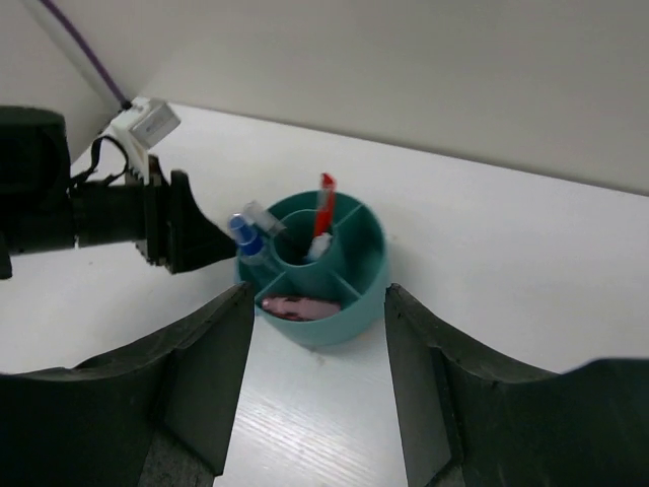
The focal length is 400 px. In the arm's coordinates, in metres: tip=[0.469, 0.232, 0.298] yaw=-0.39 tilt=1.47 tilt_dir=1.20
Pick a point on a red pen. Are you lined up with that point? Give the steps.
Red pen: at (328, 183)
Spot straight below the gripper: (384, 423)
Gap right in the image: about -0.024 m
Gap up in the image: about 0.168 m
Image right, in the arm's axes = (cos(yaw), sin(yaw)) = (cos(-0.39), sin(-0.39)) = (0.925, -0.380)
Image up, in the arm's axes = (-sin(yaw), cos(yaw)) = (0.380, 0.925)
Move = gap right * image right + gap up * image up = -0.024 * (0.925, -0.380) + 0.168 * (0.380, 0.925) = (0.042, 0.165) m
New position = tip + move = (0.469, 0.232) + (0.042, 0.165) = (0.511, 0.397) m
Distance to move = sqrt(0.042^2 + 0.165^2) = 0.170 m
Lined up (within 0.02 m)? 0.170 >= 0.02, so no
